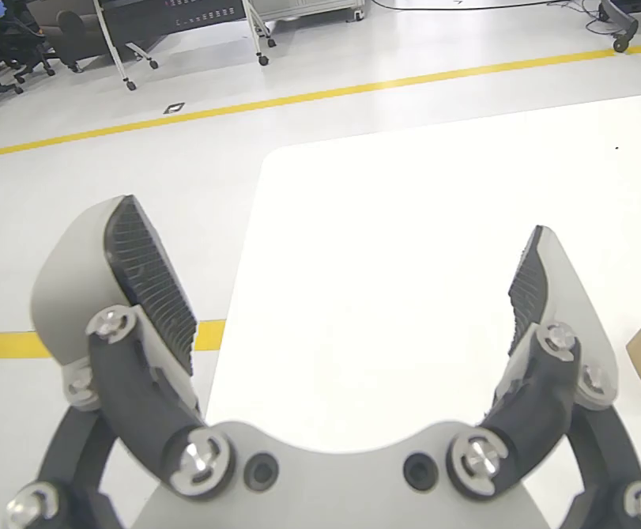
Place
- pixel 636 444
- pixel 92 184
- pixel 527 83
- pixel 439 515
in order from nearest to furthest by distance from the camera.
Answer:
pixel 439 515 → pixel 636 444 → pixel 527 83 → pixel 92 184

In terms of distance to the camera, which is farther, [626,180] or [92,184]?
[92,184]

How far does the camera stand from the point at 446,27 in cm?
227.0

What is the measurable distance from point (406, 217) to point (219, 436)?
339mm

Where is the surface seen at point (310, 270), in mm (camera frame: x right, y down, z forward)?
(-9, 5, 370)

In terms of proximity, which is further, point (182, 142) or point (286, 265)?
point (182, 142)

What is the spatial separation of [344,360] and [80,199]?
6.746ft

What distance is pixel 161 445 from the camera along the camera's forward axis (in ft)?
0.23

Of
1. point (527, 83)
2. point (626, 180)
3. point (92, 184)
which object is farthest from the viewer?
point (92, 184)

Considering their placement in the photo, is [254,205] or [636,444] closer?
[636,444]

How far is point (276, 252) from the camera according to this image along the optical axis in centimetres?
39.3

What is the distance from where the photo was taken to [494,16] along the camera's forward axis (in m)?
2.24

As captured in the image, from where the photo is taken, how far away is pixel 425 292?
12.84 inches

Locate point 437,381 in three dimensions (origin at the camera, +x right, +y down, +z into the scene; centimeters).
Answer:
(8.6, 8.5, 28.3)

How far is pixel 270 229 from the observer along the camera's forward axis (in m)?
0.42

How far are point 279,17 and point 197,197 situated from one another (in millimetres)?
1999

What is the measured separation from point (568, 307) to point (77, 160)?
2637mm

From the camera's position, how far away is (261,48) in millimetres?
2521

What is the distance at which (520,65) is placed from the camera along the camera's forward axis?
5.920 ft

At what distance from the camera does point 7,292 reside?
160.4cm

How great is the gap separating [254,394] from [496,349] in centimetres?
18.9

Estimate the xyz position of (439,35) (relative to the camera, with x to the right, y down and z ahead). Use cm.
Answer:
(76.7, -148.4, 222.3)

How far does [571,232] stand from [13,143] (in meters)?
3.43
